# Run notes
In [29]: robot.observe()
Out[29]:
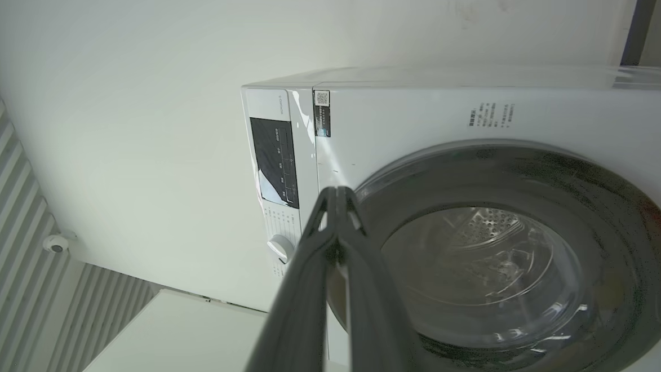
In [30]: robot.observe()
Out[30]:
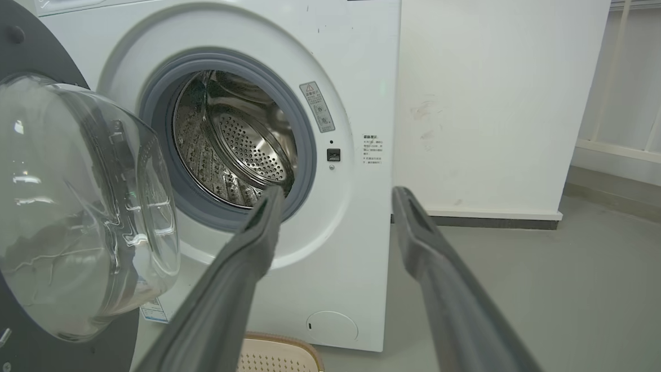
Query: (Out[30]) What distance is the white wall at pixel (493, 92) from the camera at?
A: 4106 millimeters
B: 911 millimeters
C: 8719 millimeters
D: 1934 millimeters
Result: B
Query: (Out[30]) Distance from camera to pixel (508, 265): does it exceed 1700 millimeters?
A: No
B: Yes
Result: A
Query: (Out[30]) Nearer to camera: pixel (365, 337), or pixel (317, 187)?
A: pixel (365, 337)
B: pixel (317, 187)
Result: B
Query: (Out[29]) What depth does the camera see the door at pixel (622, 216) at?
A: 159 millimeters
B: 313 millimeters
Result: B
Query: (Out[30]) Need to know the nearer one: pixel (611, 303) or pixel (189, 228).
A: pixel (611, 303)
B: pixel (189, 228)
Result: B
